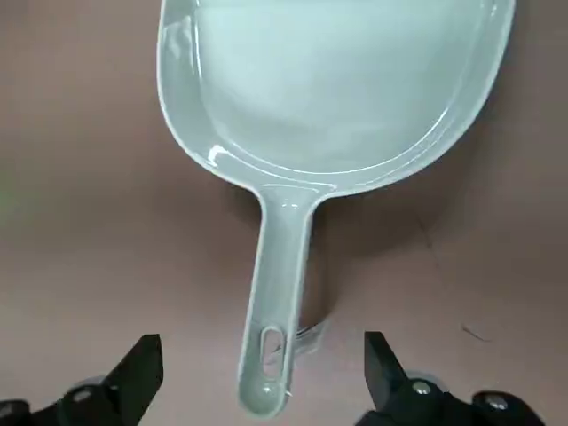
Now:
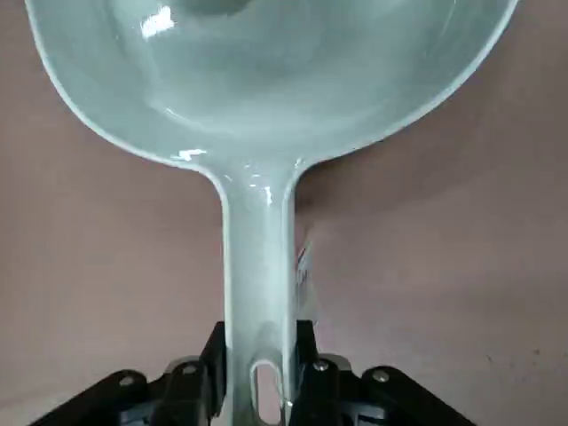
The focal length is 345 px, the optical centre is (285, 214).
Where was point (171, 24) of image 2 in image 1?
out of view
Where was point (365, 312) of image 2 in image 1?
out of view
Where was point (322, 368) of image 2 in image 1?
on the gripper
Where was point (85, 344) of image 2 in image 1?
out of view
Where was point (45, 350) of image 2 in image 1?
out of view
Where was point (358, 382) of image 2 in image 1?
on the gripper
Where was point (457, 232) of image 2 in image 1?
out of view
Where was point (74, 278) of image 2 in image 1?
out of view
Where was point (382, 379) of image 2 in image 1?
on the gripper
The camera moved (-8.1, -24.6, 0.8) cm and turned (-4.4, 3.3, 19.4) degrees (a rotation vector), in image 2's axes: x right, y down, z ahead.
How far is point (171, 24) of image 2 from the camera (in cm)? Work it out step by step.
Match in image 1: out of view, so can't triangulate
Estimated depth ≈ 20.2 cm
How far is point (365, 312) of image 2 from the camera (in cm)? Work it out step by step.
Match in image 1: out of view, so can't triangulate
Estimated depth ≈ 22.1 cm
